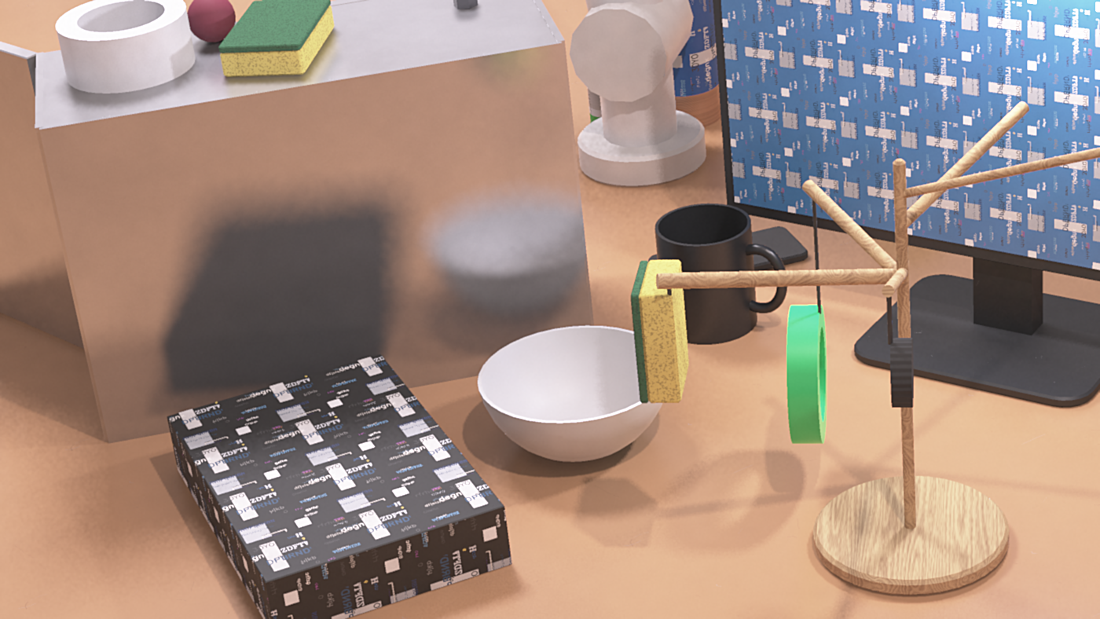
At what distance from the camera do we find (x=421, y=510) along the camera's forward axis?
176.6 cm

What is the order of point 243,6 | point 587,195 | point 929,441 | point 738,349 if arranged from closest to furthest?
point 929,441, point 738,349, point 587,195, point 243,6

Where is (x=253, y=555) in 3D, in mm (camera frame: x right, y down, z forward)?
(-225, 187, 1733)

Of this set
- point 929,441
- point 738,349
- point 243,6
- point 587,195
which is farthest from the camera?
point 243,6

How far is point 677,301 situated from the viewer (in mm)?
1660

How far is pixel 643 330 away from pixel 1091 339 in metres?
0.527

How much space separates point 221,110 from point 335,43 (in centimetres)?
13.7

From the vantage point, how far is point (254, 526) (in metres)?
1.769

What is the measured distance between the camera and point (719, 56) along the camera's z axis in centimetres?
204.4

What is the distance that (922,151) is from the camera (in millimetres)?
1967

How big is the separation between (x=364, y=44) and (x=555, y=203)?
0.216 meters

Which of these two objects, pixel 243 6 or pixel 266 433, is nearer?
pixel 266 433

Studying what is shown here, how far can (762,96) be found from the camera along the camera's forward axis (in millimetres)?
2036

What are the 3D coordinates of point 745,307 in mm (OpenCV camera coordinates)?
(176, -2, 2062)

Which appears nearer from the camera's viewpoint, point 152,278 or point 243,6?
point 152,278

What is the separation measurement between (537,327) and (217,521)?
1.203 feet

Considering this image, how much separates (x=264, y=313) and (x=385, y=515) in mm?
299

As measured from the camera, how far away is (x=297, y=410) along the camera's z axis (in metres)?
1.922

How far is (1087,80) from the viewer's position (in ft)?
6.063

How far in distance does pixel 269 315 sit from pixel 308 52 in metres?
0.234

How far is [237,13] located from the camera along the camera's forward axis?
296.8 cm

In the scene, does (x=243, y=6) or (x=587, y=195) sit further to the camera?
(x=243, y=6)

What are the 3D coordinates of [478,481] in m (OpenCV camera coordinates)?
(-0.056, 0.136, 1.794)
